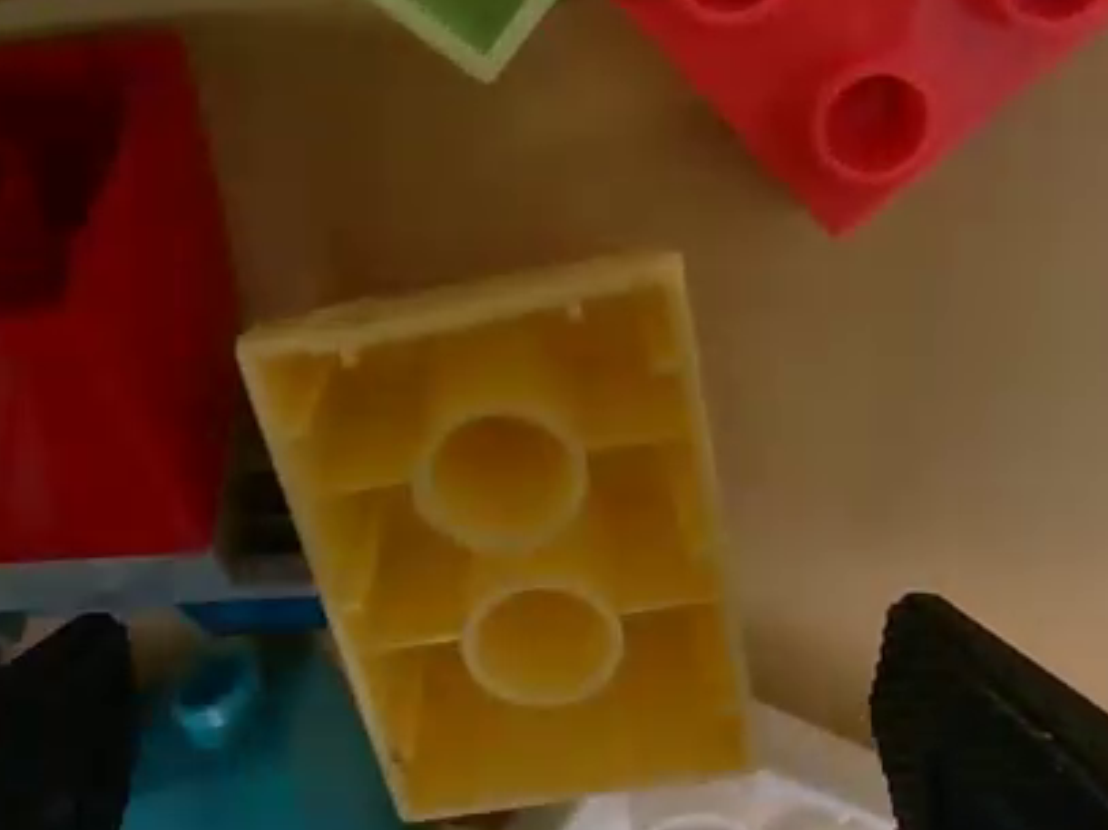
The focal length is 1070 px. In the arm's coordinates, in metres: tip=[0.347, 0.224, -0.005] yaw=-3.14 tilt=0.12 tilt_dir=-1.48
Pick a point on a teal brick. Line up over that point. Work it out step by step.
Teal brick: pixel (265, 790)
Going straight down, the gripper lands at: (507, 665)
Error right in the picture ~ -0.024 m
Error up in the picture ~ -0.017 m
Picture right, in the arm's axes = (cos(yaw), sin(yaw)) = (cos(-3.14), sin(-3.14)) = (-1.000, -0.002)
Picture up, in the arm's axes = (-sin(yaw), cos(yaw)) = (0.002, -1.000)
Move = error right * picture right + error up * picture up = -0.024 * (-1.000, -0.002) + (-0.017) * (0.002, -1.000) = (0.024, 0.017) m
Goal = tip + move = (0.347, 0.224) + (0.024, 0.017) = (0.371, 0.241) m
Length of the move = sqrt(0.024**2 + 0.017**2) = 0.029 m
Already lined up (within 0.02 m)? 0.029 >= 0.02, so no
